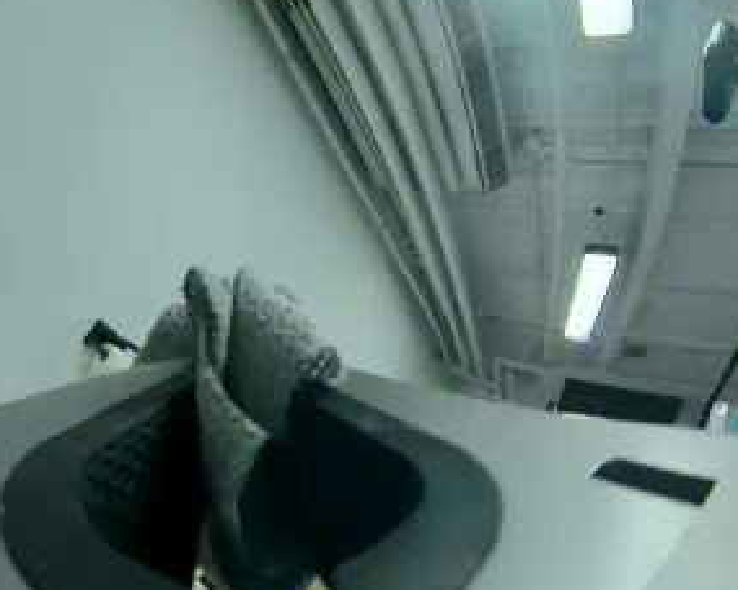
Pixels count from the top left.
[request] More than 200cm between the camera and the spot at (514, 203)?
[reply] Yes.
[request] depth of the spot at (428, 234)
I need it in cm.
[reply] 256
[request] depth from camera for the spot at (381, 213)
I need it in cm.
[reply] 250
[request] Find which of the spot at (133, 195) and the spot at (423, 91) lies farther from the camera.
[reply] spot at (423, 91)
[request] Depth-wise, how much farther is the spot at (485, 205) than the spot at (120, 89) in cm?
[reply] 165
